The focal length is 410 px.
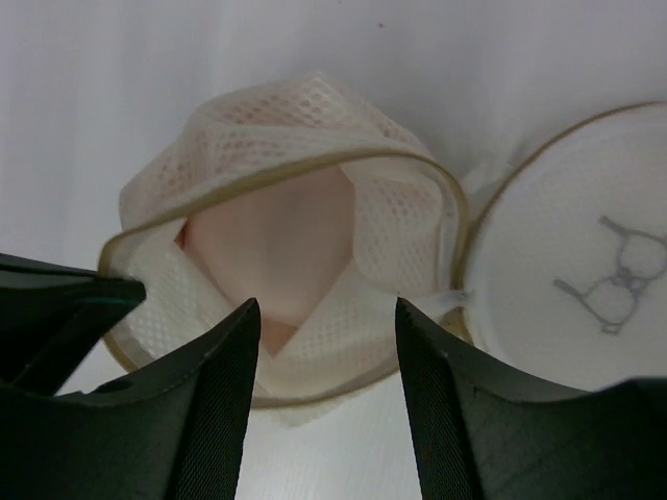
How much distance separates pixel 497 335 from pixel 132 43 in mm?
298

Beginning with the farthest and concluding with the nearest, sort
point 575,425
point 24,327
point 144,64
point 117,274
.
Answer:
point 144,64 > point 117,274 > point 24,327 > point 575,425

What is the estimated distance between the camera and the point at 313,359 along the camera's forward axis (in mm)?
212

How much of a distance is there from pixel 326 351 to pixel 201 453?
0.134 meters

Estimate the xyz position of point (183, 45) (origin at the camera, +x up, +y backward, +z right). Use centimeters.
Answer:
(13.4, -26.2, -9.6)

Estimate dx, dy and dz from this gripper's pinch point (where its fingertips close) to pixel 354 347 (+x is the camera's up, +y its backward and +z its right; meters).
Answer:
(-0.029, -0.062, 0.014)

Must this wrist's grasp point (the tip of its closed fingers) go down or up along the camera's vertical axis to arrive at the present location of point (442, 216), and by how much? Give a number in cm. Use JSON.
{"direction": "up", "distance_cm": 3.7}

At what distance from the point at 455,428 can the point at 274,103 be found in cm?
13.9

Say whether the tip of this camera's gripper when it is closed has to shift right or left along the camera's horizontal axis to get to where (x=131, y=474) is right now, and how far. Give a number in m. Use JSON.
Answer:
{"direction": "left", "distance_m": 0.027}

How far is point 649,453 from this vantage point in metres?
0.035

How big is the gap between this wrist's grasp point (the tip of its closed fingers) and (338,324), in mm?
60

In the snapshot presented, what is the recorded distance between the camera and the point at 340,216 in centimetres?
22.2

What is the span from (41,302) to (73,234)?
0.177 meters

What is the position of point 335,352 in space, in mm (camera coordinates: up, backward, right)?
(-53, -212, 2)

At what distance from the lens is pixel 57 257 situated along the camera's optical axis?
0.312 m

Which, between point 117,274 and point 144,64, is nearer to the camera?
point 117,274

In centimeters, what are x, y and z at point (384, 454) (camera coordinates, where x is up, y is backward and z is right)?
(-12.3, -24.5, 3.2)

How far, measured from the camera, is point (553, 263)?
0.208m

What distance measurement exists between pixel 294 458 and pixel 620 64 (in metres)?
0.286

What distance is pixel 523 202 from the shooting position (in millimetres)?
210

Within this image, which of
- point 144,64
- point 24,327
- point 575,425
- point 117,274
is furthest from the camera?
point 144,64

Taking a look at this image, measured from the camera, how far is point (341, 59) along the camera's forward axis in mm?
232

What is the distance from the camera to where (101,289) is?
178mm

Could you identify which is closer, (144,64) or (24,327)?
(24,327)

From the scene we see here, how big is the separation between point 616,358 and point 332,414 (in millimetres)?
158

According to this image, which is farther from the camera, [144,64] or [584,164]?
[144,64]

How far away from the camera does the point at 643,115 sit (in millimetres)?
191
